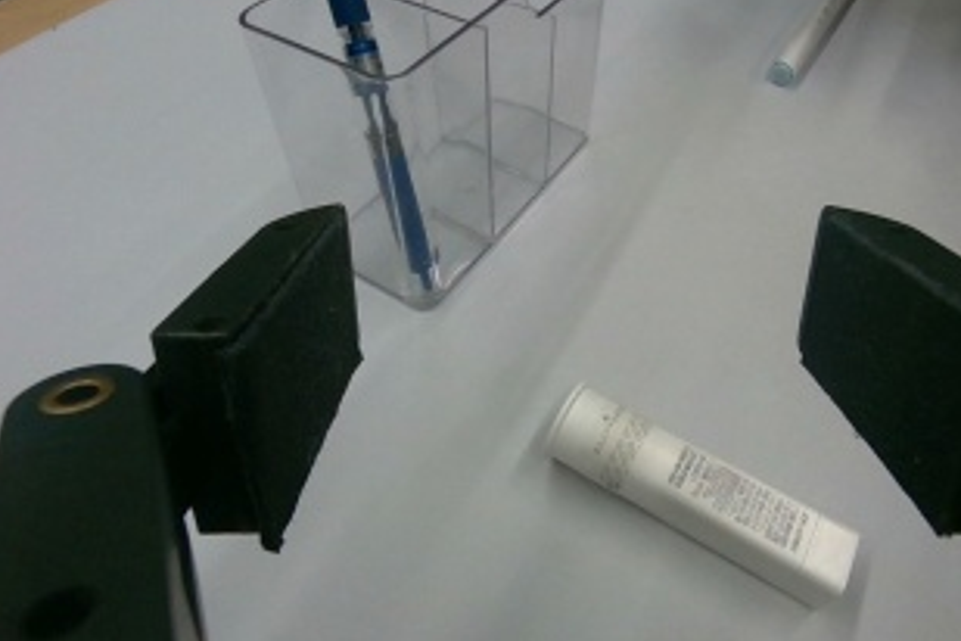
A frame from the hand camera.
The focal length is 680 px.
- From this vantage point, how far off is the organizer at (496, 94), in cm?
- Roughly 22.3 centimeters.
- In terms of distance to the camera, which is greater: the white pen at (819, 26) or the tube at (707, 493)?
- The white pen is further.
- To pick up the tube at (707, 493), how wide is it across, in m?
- I'd estimate 0.023 meters.
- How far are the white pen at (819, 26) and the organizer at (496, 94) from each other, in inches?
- About 9.3 inches.
